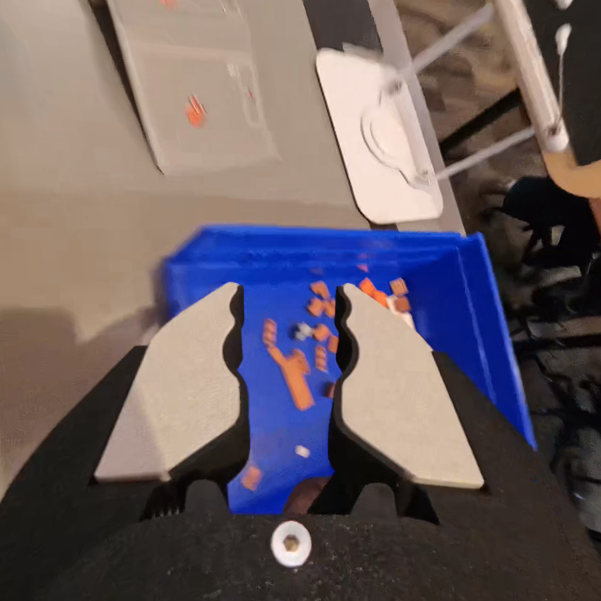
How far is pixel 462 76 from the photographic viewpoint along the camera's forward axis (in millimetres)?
2425

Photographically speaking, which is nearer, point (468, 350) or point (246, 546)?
point (246, 546)

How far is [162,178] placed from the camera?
292mm

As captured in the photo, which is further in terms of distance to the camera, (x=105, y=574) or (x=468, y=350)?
(x=468, y=350)

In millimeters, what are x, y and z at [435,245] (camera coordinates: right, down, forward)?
(129, -53, 326)

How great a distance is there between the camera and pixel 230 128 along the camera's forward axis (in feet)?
1.074

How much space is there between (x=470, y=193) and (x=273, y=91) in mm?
2071

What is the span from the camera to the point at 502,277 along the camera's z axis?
6.787 feet

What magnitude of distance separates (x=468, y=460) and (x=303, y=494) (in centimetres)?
7.9

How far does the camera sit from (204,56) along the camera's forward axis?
30.7cm

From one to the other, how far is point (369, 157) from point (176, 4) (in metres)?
0.249

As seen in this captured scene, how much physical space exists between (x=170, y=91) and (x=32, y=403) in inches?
10.54

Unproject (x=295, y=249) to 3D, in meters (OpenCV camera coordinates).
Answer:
(-0.003, -0.038, 0.251)

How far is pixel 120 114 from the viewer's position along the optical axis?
28.5 centimetres

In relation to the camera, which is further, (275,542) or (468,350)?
(468,350)

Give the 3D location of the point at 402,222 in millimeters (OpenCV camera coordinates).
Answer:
(133, -100, 442)

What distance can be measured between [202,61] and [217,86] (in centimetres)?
2.2

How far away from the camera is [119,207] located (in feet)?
0.880

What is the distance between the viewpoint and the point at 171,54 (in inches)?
11.38

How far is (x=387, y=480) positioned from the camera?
0.065 meters

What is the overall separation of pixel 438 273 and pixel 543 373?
2.005 meters
